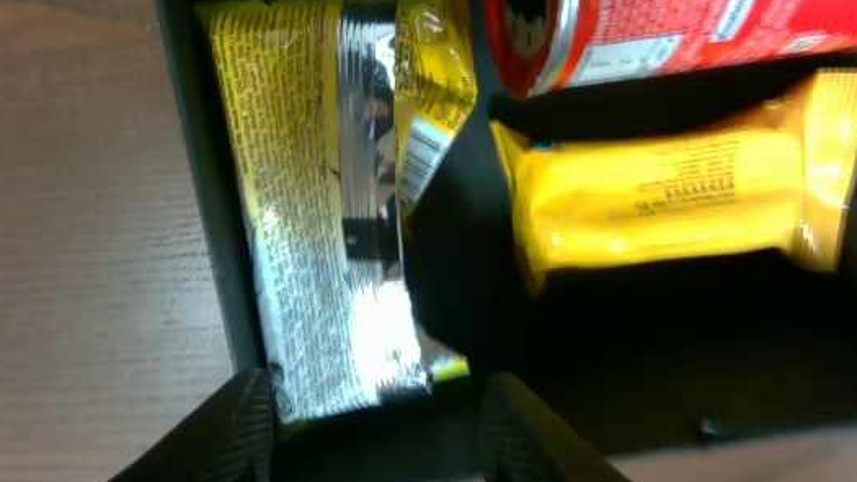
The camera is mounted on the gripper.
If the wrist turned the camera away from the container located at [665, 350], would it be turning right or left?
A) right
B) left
B) left
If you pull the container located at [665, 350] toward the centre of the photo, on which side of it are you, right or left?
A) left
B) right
A) left
